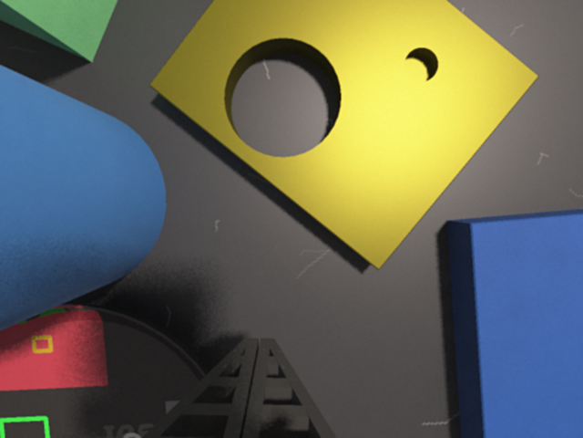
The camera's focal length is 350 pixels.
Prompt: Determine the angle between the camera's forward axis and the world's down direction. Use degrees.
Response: 3

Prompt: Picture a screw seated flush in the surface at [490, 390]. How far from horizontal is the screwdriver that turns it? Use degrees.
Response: 90

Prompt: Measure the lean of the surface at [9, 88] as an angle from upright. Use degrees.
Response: 0

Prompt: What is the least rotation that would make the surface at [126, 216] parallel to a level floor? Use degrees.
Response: 90

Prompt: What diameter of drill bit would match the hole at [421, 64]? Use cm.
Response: 1.3

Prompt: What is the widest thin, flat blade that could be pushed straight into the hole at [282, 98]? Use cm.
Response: 4.6

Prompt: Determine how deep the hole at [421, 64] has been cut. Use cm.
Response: 0.7

